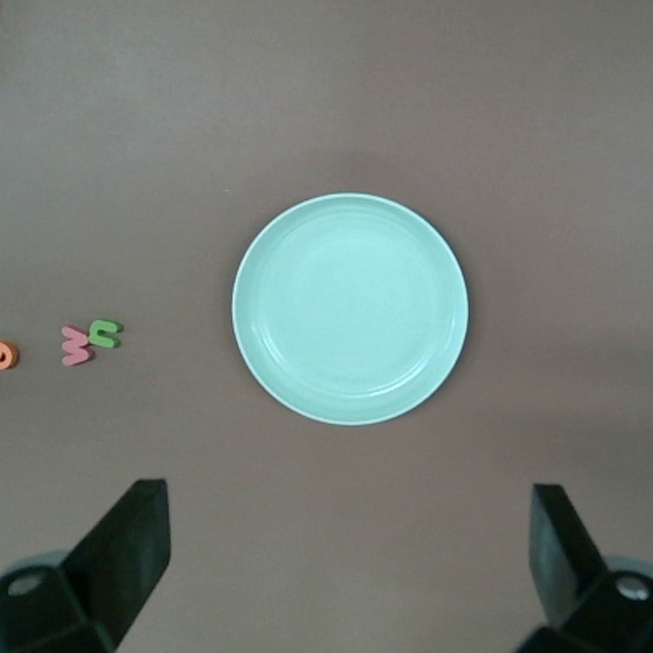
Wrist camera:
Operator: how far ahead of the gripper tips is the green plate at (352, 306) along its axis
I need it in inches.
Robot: 14.8 inches more.
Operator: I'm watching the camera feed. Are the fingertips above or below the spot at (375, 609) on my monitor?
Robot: In the shot, the fingertips are above the spot at (375, 609).
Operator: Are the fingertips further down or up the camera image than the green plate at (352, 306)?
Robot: In the camera image, the fingertips appear further down.
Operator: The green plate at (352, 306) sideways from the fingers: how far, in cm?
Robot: Something like 2.3 centimetres to the left.
